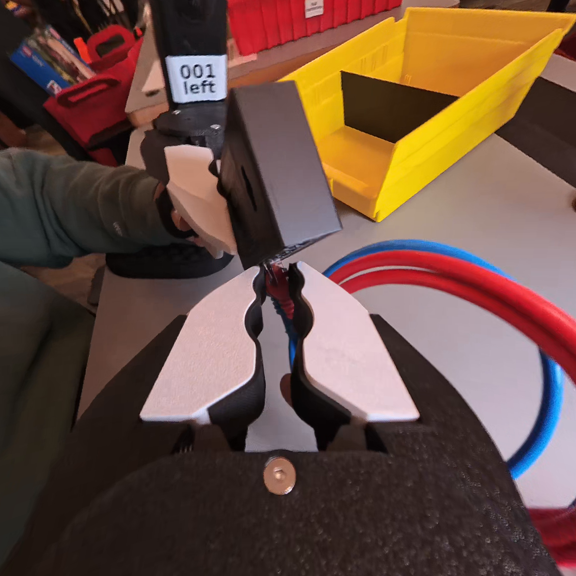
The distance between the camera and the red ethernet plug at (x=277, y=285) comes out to 13.4cm.
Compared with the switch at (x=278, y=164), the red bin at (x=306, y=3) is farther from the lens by 49.2cm.
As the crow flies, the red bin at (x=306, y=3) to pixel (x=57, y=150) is 297.1cm.
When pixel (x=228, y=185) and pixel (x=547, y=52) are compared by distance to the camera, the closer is pixel (x=228, y=185).
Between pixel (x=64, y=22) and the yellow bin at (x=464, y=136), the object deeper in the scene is pixel (x=64, y=22).
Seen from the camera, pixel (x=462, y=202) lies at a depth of 31.8cm.
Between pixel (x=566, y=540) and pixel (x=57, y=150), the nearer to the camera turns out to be pixel (x=566, y=540).
